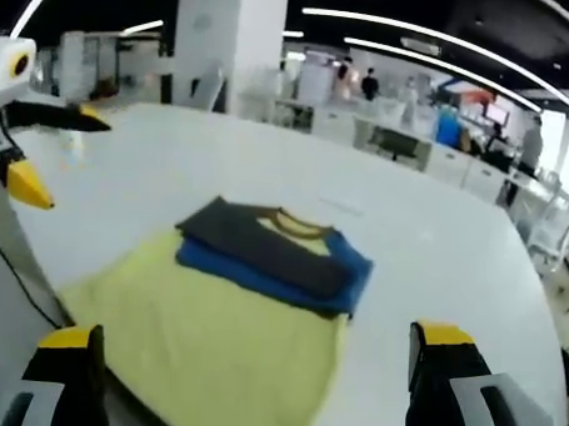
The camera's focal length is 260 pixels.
(1) Please give distance of the surface at (362, 306) from the surface at (88, 46).
Options: 1063.0 centimeters | 386.7 centimeters | 541.7 centimeters | 758.9 centimeters
Solution: 758.9 centimeters
(2) Is the camera closer to the surface at (375, 0) than to the surface at (208, 256)?
Options: Yes | No
Solution: No
(3) Tell me the distance from the viewpoint to the surface at (362, 306).
Options: 60.1 centimeters | 96.5 centimeters | 37.4 centimeters | 154.9 centimeters
Solution: 37.4 centimeters
(4) depth from camera for the surface at (46, 134)
Options: 44.3 centimeters | 89.3 centimeters | 62.9 centimeters
Solution: 89.3 centimeters
(5) Find the depth of the surface at (340, 245).
Options: 186.1 centimeters | 76.8 centimeters | 119.6 centimeters | 49.4 centimeters
Solution: 49.4 centimeters
